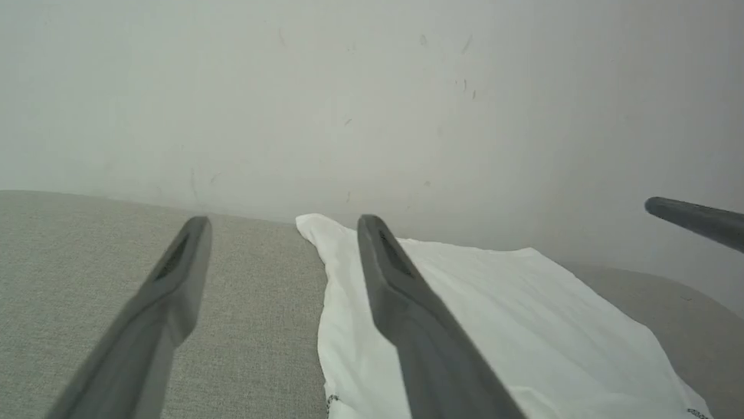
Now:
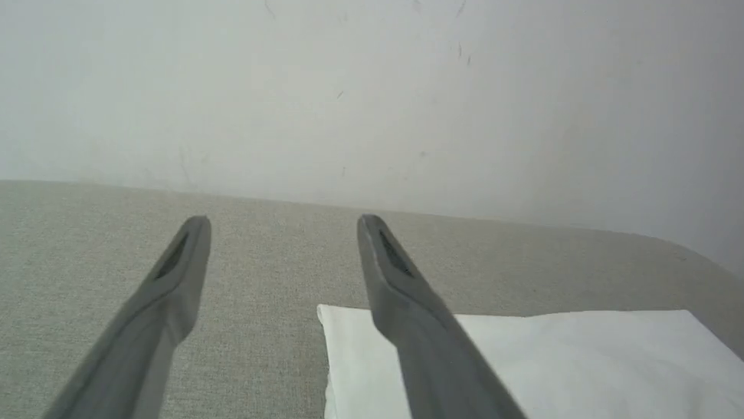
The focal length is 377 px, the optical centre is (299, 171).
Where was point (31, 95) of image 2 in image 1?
[52, 111]
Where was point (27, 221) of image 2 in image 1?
[39, 230]
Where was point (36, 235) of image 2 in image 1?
[47, 243]
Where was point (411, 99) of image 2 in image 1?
[417, 128]
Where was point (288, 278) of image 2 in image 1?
[285, 298]
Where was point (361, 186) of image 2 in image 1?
[365, 212]
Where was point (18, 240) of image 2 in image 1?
[29, 248]
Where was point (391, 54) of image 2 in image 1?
[397, 85]
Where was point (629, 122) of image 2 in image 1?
[635, 159]
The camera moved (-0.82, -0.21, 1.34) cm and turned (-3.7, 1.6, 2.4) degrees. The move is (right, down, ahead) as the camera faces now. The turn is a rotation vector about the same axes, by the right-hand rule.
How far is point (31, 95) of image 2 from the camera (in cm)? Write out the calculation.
Match in image 1: (52, 111)
Lens distortion: small
With the camera's turn undone = (52, 111) rotated by (3.7, -1.6, -2.4) degrees = (31, 95)
Shift in x = 31 − 31 = 0 px, too small to triangulate
Estimated depth ≈ 55.4 cm
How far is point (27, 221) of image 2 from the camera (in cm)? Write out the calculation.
Match in image 1: (39, 230)
Lens distortion: small
With the camera's turn undone = (39, 230) rotated by (3.7, -1.6, -2.4) degrees = (28, 217)
Shift in y = 217 − 221 = -4 px, too small to triangulate
Estimated depth ≈ 37.8 cm
